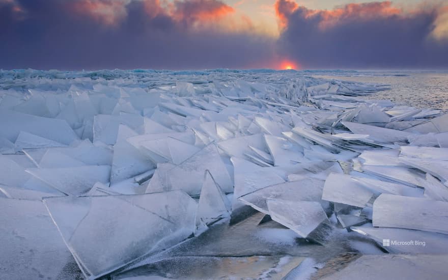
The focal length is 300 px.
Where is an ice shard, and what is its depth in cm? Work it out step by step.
Pixel: (286, 194)
Edge pixels: (238, 199), (322, 189)
Span in the image = sqrt((322 - 238)^2 + (199 - 189)^2) = 85 px
Physical span ≈ 50.0 cm
Distance from the camera = focal length * physical span / span in the image = 300 * 50.0 / 85 = 176.5 cm
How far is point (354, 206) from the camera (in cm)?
171.5
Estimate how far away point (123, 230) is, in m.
1.353
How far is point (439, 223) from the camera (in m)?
1.415
